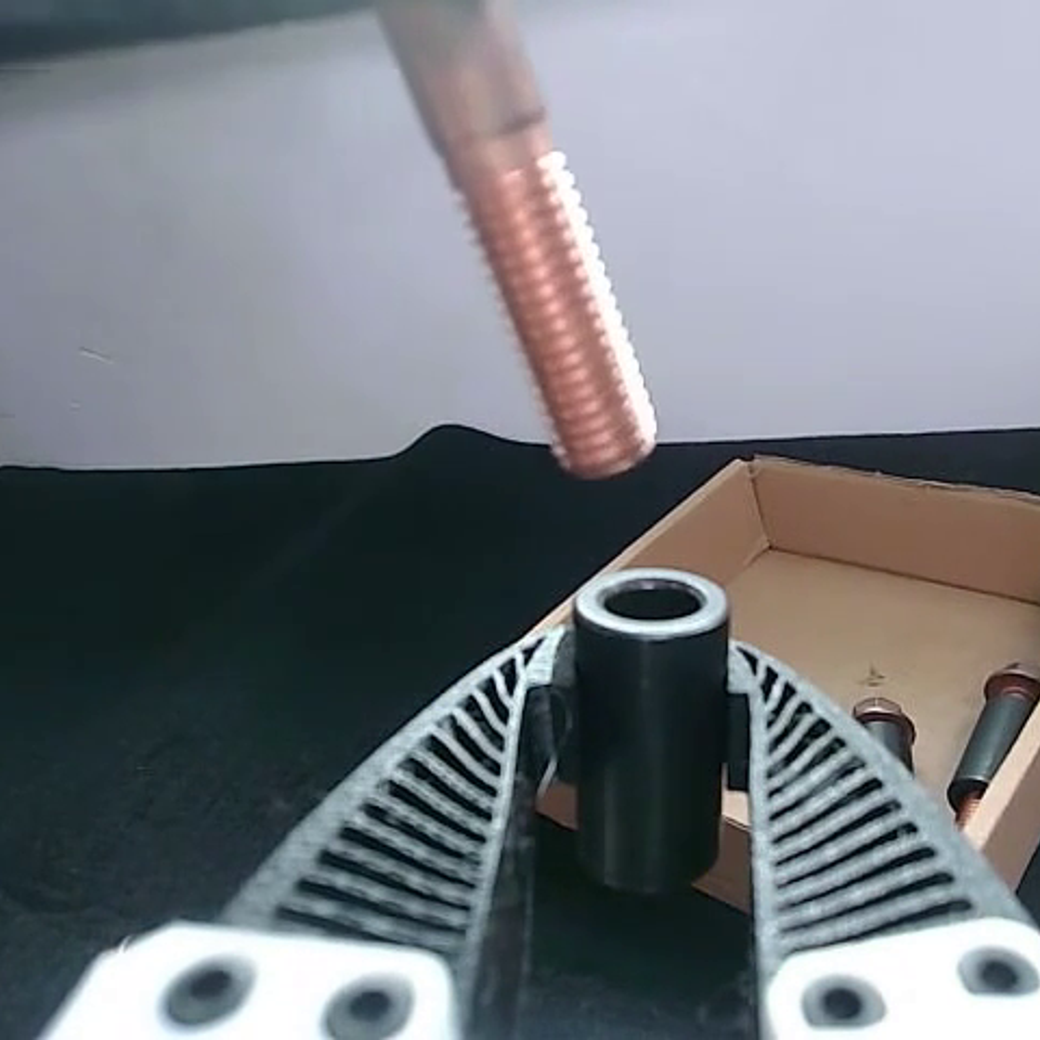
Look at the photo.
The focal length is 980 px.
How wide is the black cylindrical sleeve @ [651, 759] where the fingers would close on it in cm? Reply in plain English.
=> The breadth of the black cylindrical sleeve @ [651, 759] is about 2.0 centimetres.
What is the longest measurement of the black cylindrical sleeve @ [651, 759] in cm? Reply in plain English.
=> Judging from the image, the black cylindrical sleeve @ [651, 759] is about 4.2 centimetres long.
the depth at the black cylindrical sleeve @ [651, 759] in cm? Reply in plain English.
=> Measured from the camera, the black cylindrical sleeve @ [651, 759] is 12.2 centimetres away.
